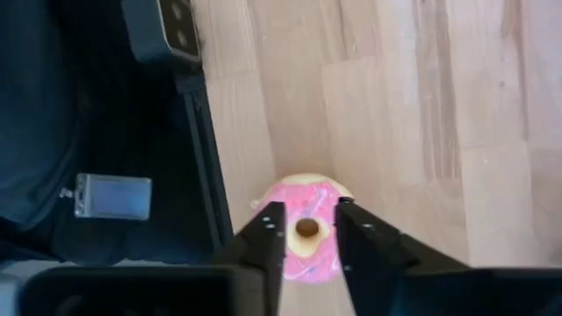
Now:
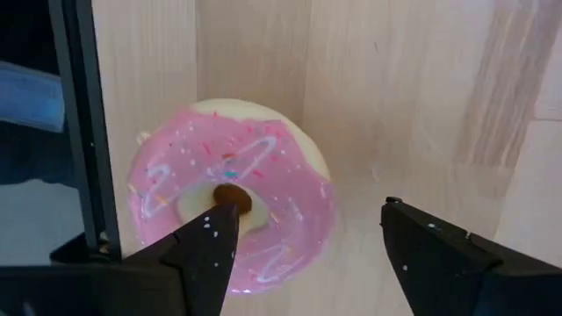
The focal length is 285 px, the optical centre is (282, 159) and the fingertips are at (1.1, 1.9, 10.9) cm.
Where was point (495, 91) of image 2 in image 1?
[435, 138]
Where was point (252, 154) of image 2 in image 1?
[316, 200]
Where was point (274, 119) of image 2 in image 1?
[323, 180]
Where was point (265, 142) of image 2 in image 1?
[321, 192]
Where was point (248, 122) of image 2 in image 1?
[310, 184]
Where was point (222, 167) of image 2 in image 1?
[303, 209]
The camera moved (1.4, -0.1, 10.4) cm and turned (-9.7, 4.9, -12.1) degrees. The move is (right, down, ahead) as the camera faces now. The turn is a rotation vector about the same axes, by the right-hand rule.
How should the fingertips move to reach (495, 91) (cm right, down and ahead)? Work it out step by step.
In image 1: (435, 138)
Lens distortion: small
Without the rotation = (435, 138) rotated by (9.7, -4.9, 12.1) degrees = (413, 120)
Parallax in x = 413 − 495 = -82 px
Pixels from centre = 413 − 282 = 131 px
Depth = (focal length × move right − pixels from centre × move ahead) / parallax = (285 × 1.4 − 131 × 10.4) / (-82) = (399 − 1362.4) / (-82) = -963.4 / (-82) = 11.7 cm
Right of the camera ≈ 8.9 cm
Down from the camera ≈ -2.8 cm
From the fingertips = (right, down, depth) − fingertips = (8.9, -2.8, 11.7) − (1.1, 1.9, 10.9) = (7.8, -4.7, 0.8) cm
Between the fingers? no
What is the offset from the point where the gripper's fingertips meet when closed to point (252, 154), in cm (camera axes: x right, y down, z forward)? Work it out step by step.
In image 1: (316, 200)
Lens distortion: small
Without the rotation = (316, 200) rotated by (9.7, -4.9, 12.1) degrees = (287, 155)
Parallax in x = 287 − 252 = 35 px
Pixels from centre = 287 − 282 = 5 px
Depth = (focal length × move right − pixels from centre × move ahead) / parallax = (285 × 1.4 − 5 × 10.4) / 35 = (399 − 52) / 35 = 347 / 35 = 9.9 cm
Right of the camera = (x − centre x) × depth / focal length = (252 − 282) × 9.9 / 285 = -1.0 cm
Down from the camera = (y − centre y) × depth / focal length = (154 − 159) × 9.9 / 285 = -0.2 cm
From the fingertips = (right, down, depth) − fingertips = (-1.0, -0.2, 9.9) − (1.1, 1.9, 10.9) = (-2.1, -2.1, -1.0) cm
Between the fingers? no
